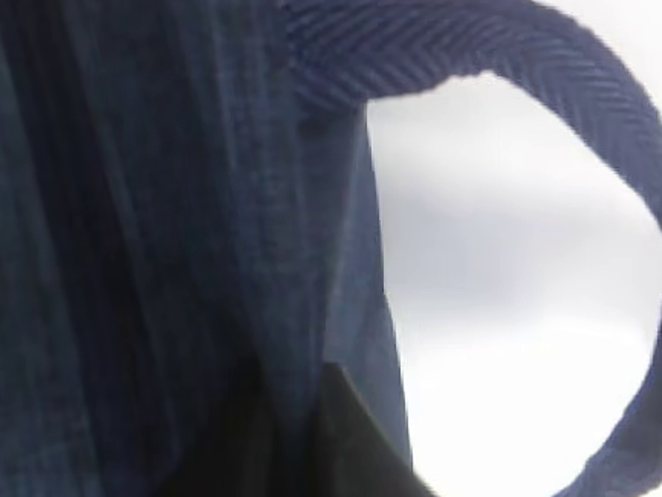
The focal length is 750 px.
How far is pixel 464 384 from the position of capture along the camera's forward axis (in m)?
0.320

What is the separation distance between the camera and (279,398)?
0.105 m

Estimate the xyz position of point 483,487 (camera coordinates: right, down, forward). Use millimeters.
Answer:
(64, 100, 329)

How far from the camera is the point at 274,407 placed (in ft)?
0.335

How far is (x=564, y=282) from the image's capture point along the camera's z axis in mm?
314

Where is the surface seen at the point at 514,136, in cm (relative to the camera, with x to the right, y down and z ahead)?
(7.2, -4.4, 30.2)

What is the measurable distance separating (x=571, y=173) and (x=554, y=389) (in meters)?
0.089

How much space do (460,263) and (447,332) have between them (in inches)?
1.15

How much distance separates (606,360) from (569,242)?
2.04 inches

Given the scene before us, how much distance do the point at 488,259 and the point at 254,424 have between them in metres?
0.227

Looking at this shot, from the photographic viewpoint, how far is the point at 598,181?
0.307m

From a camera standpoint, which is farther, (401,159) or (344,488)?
(401,159)

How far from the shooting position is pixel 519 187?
1.005 feet

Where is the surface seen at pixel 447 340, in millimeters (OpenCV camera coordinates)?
(48, 38, 316)

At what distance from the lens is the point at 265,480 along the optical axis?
0.087m

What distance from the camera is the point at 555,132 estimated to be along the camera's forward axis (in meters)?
0.303

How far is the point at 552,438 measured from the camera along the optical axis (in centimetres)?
32.6

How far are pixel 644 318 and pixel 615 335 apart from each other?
1.3 cm

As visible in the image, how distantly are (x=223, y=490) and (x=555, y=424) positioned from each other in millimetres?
269
